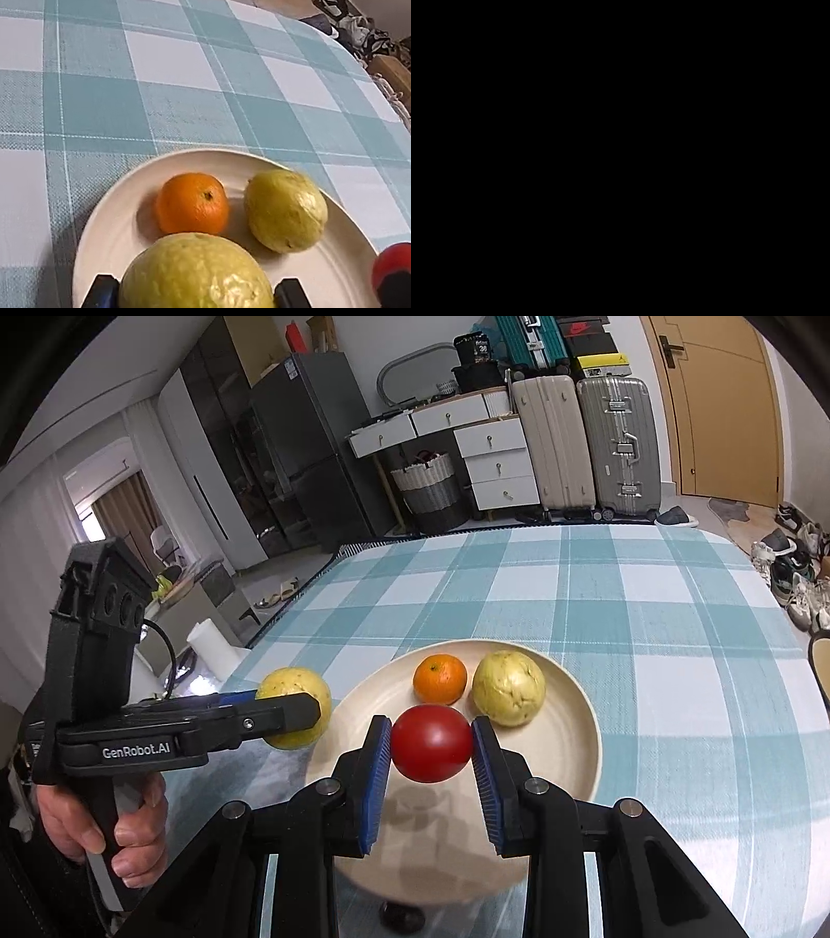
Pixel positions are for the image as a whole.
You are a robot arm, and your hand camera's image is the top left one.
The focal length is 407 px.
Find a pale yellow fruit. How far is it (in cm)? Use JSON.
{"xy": [288, 212], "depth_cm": 21.3}
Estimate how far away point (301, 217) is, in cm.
21.3
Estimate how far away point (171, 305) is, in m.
0.097
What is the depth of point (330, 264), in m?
0.254
